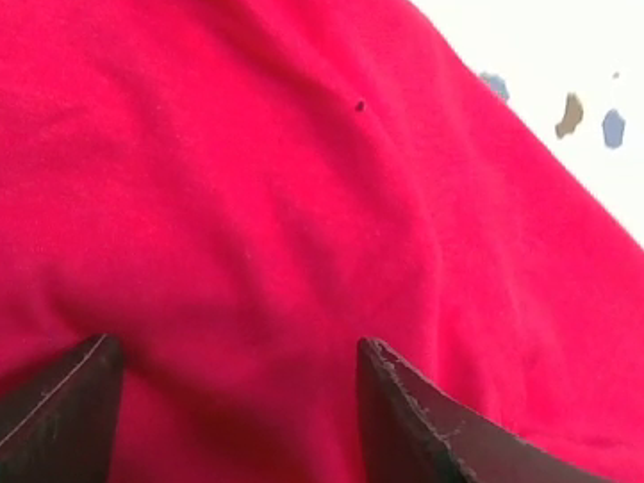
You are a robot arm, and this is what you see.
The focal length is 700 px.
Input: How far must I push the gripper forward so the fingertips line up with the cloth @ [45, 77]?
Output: 4.5 centimeters
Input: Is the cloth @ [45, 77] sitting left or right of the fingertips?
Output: Left
